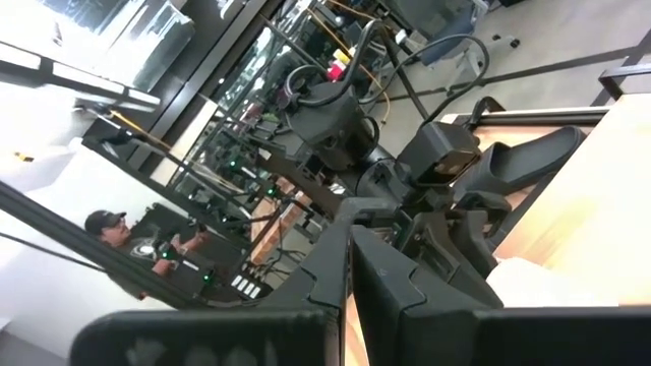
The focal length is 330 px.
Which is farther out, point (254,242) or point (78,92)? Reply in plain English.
Point (78,92) is more distant.
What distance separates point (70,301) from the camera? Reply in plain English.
3.90 m from the camera.
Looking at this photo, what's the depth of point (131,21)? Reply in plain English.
Its depth is about 3.31 m.
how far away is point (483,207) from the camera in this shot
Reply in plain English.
0.30 m, roughly.
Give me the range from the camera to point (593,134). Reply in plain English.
Roughly 0.33 m.
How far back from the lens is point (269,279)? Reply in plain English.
Close to 1.90 m.
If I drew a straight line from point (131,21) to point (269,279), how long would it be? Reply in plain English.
They're about 3.05 m apart.
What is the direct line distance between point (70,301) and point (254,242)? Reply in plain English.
About 3.41 m, straight-line.
